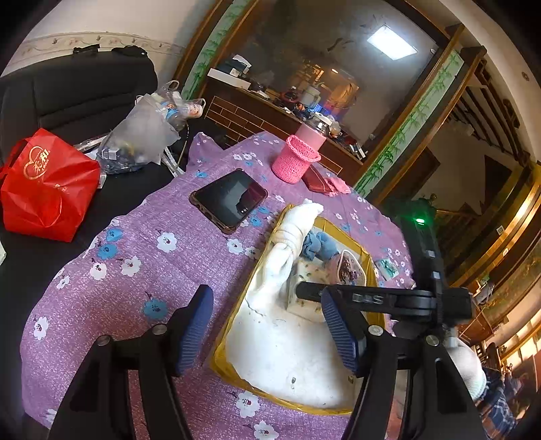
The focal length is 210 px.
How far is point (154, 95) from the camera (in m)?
0.817
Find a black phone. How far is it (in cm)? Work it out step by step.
Pixel: (228, 199)
Opposite edges: (212, 181), (248, 215)
Apparent size = √((248 − 212)² + (215 − 181)²) = 50 px
Real size ≈ 7.7 cm
Distance from the camera = focal length × real size ÷ apparent size = 210 × 7.7 ÷ 50 = 32.3 cm
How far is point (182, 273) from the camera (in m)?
0.190
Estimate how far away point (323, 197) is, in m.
0.562
